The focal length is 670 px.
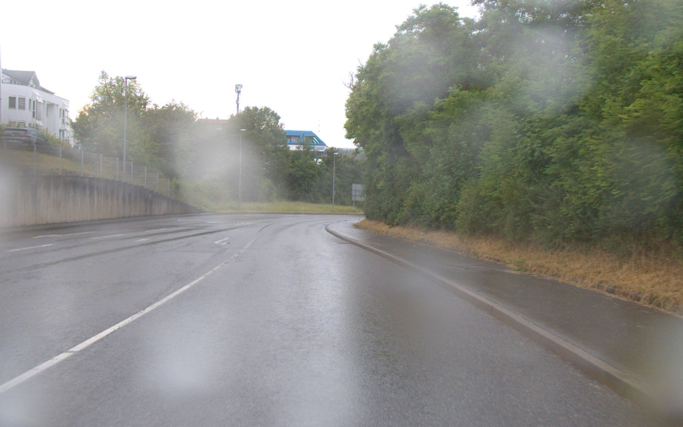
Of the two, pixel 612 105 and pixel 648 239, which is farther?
pixel 612 105

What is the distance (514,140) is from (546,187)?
329cm

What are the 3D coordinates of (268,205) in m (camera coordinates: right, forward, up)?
(-8.14, 75.85, 0.83)

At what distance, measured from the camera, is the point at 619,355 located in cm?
642

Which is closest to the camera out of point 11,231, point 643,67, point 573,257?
point 643,67

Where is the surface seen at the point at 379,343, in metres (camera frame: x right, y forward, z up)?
(0.41, 7.41, -1.35)

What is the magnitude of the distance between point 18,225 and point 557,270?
2161 centimetres

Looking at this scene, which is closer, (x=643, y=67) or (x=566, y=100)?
(x=643, y=67)

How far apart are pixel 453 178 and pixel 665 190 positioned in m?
12.8

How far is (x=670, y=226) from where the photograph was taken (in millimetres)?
10984

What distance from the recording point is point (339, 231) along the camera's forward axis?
115 feet

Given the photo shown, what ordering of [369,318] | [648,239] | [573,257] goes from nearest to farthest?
[369,318], [648,239], [573,257]

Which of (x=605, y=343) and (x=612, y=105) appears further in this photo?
(x=612, y=105)

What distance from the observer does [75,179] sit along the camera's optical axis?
32.0 m

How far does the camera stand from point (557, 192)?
15336 millimetres

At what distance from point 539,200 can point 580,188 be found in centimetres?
219

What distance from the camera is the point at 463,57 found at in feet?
104

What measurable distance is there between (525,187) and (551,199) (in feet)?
5.51

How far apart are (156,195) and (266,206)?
30315mm

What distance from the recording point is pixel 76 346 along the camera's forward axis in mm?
7096

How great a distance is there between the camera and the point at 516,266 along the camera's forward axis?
51.4 ft

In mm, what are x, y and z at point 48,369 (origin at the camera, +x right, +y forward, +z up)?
(-2682, 6162, -1362)

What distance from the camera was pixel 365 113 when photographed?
3687cm
